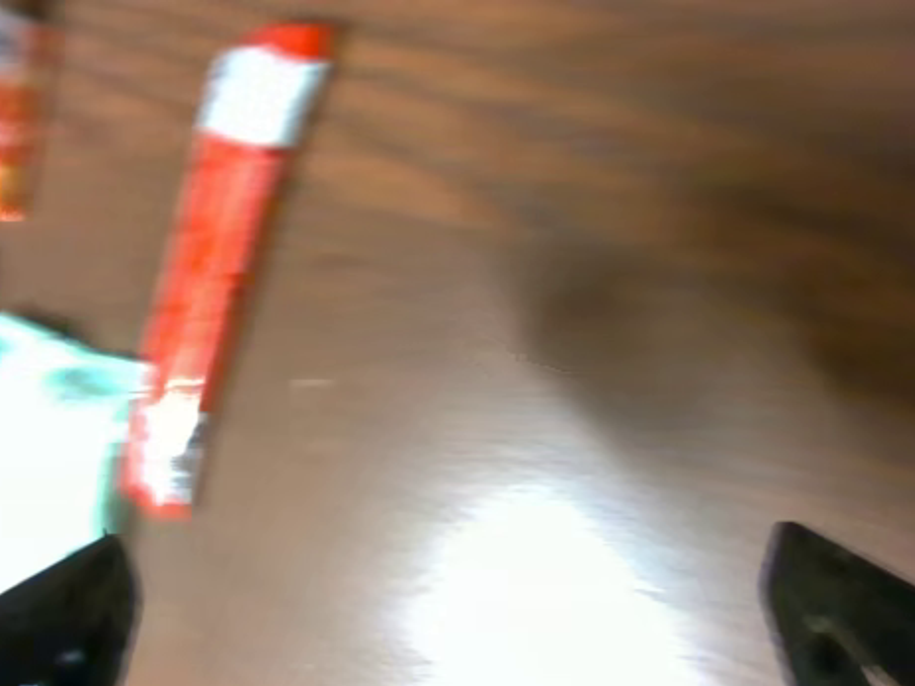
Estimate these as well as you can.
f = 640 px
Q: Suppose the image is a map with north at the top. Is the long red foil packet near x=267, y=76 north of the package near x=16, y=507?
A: yes
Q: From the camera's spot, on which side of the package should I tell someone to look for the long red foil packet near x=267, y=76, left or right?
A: right
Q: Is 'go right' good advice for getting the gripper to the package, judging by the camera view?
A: no
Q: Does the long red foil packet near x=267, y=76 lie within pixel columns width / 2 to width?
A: no
